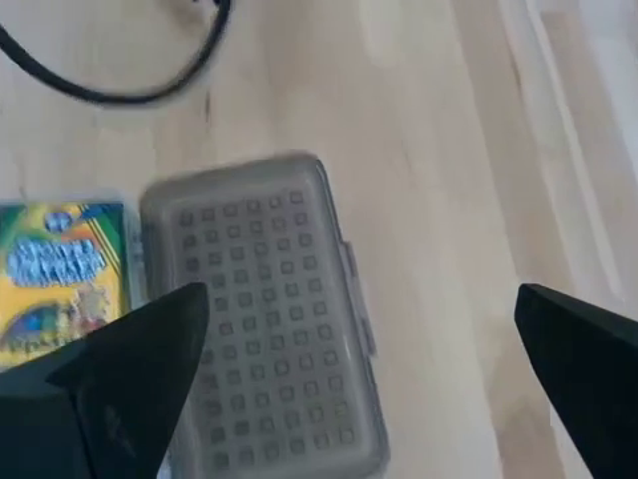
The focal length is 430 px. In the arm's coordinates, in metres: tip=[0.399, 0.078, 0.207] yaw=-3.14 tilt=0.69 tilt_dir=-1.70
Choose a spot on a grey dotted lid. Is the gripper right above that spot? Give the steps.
Grey dotted lid: at (241, 232)
Going straight down, the gripper lands at: (296, 360)
Error right in the picture ≈ -0.043 m
Error up in the picture ≈ 0.091 m
Picture right, in the arm's axes = (cos(yaw), sin(yaw)) = (cos(-3.14), sin(-3.14)) = (-1.000, -0.002)
Picture up, in the arm's axes = (-sin(yaw), cos(yaw)) = (0.002, -1.000)
Move = error right * picture right + error up * picture up = -0.043 * (-1.000, -0.002) + 0.091 * (0.002, -1.000) = (0.043, -0.091) m
Target = tip + move = (0.399, 0.078) + (0.043, -0.091) = (0.442, -0.013) m
Distance to move = sqrt(0.043^2 + (-0.091)^2) = 0.101 m
Lined up (within 0.02 m)? 0.101 >= 0.02, so no
